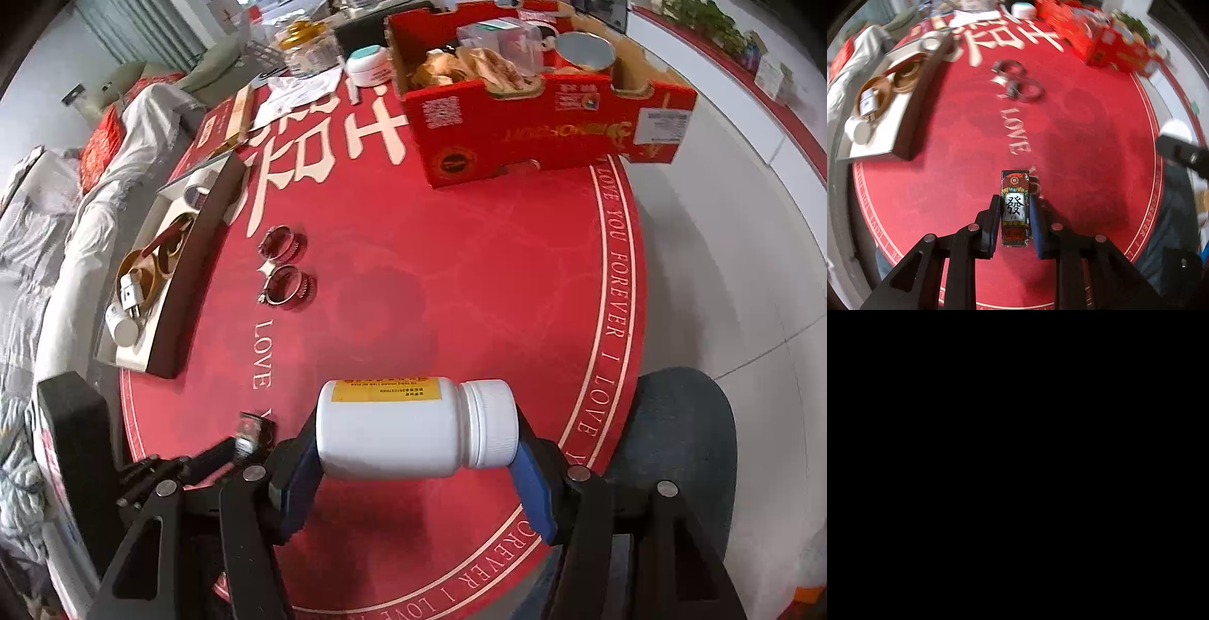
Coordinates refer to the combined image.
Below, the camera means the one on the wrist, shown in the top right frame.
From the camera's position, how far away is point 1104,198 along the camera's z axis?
135 mm

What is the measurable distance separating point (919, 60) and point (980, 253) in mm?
273

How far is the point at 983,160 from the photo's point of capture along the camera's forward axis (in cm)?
14.4

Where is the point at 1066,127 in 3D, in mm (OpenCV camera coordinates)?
(59, -40, 156)

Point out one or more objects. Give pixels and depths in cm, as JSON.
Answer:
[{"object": "red worktop", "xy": [1090, 148], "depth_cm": 15.0}, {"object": "small printed box", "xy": [1015, 207], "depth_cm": 11.1}]

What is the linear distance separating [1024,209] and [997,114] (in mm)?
108

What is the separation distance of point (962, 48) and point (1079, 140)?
0.872 ft

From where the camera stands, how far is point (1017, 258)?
0.119m

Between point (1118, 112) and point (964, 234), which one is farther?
point (1118, 112)

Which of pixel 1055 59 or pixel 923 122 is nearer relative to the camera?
pixel 923 122

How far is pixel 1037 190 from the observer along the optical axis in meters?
0.137

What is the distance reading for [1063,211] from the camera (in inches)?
5.17

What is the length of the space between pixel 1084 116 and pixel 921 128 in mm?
205

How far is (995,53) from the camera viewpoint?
0.196 m

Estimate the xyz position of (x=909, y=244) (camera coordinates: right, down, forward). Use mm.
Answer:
(-120, 93, 116)

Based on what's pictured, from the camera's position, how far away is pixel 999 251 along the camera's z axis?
120 millimetres

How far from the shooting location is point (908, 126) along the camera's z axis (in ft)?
0.442

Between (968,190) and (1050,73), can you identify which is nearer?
(968,190)
